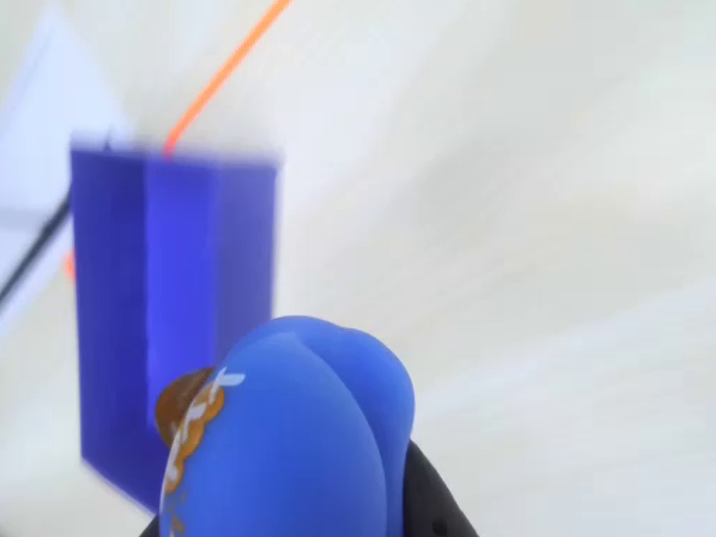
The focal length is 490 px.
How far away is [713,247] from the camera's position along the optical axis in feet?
0.639

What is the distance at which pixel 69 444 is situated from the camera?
1.178ft

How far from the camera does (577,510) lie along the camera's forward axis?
21.0 centimetres

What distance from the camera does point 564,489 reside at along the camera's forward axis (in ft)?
0.698

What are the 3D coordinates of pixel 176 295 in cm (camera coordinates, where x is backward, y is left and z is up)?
(-29.9, 11.5, -1.7)

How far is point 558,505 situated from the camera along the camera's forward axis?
0.213 m

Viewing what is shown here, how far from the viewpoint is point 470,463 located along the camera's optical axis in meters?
0.229

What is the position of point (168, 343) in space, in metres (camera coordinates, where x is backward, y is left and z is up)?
(-0.304, 0.124, -0.049)

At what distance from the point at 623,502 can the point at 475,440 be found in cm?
5.7

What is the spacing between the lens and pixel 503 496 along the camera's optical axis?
0.222 m

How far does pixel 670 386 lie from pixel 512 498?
0.077 m

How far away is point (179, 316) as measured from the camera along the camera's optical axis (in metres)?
0.299

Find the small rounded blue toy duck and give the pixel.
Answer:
(282, 475)
